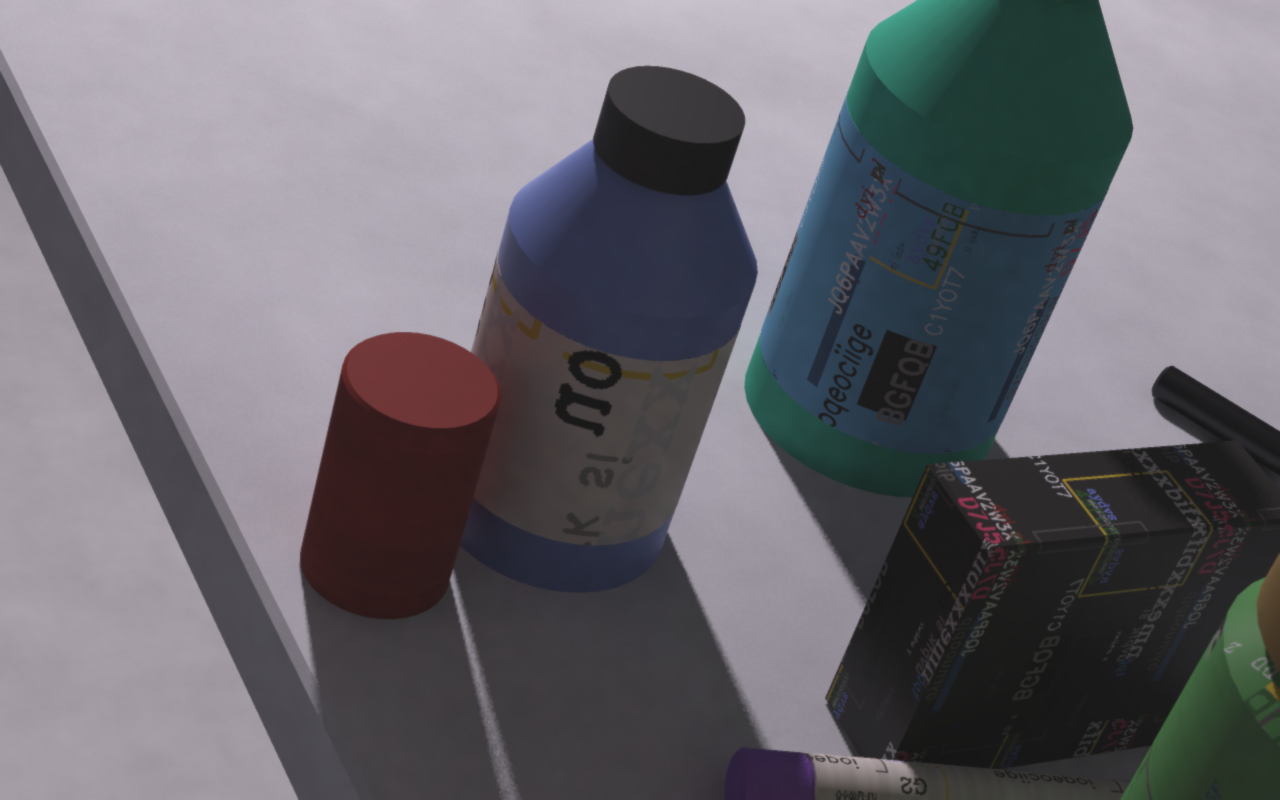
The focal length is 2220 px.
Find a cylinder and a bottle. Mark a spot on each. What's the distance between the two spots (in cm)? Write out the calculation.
Cylinder: pixel (398, 474), depth ≈ 46.3 cm
Bottle: pixel (610, 335), depth ≈ 46.8 cm
Gap in the image plane ≈ 5.3 cm
Depth gap = 46.8 - 46.3 = 0.5 cm
Straight-line distance = √(gap in the image plane² + depth gap²) = √(5.3² + 0.5²) = 5.3 cm
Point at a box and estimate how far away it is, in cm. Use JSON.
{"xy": [1052, 602], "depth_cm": 46.6}
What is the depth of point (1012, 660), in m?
0.474
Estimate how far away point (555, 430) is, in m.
0.485
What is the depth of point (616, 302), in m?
0.464
